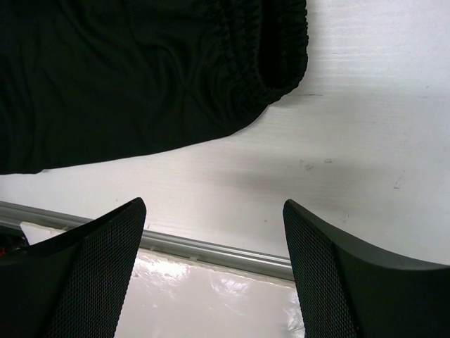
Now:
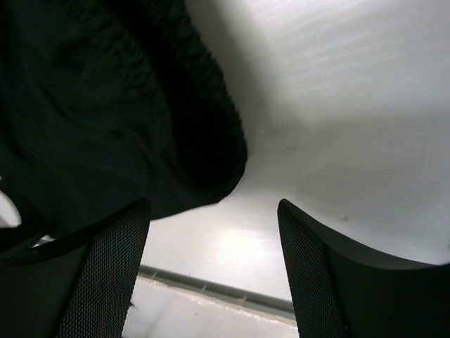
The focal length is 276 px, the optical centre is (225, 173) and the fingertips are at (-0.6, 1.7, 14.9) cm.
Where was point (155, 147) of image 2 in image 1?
[195, 67]
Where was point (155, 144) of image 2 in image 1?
[197, 64]
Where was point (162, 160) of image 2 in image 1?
[198, 83]
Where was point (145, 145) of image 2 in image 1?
[180, 65]
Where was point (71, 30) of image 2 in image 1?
out of view
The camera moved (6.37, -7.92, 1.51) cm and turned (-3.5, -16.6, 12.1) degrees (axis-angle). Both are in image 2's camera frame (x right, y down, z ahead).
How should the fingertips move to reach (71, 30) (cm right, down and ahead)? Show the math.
Match in image 1: out of view, so can't triangulate
Depth: about 15.3 cm
Right of the camera: about -8.7 cm
Down from the camera: about -8.0 cm
Offset = (right, down, depth) - fingertips = (-8.7, -8.0, 15.3) - (-0.6, 1.7, 14.9) = (-8.1, -9.7, 0.4) cm
Would the fingertips close on that exact spot? no
